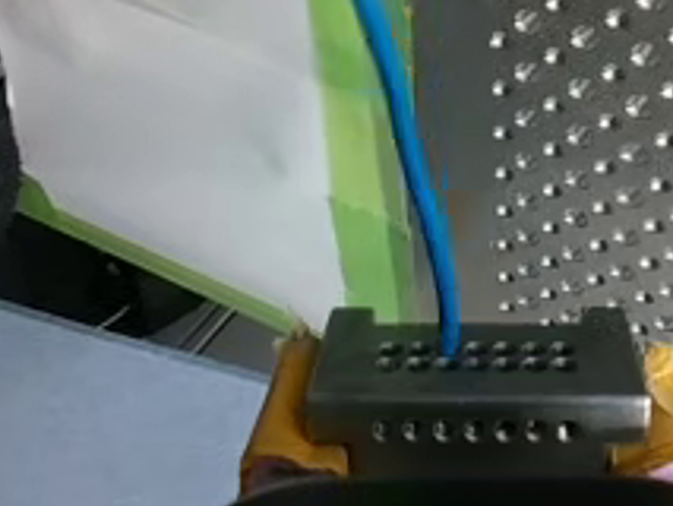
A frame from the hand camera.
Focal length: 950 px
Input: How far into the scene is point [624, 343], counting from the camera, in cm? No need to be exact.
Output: 12 centimeters
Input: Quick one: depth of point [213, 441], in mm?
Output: 616 millimeters
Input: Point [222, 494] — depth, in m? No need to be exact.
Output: 0.66 meters
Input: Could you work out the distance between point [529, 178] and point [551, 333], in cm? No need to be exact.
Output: 23 centimeters
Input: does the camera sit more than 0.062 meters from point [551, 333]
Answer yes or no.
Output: yes
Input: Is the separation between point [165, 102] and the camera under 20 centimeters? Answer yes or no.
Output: no
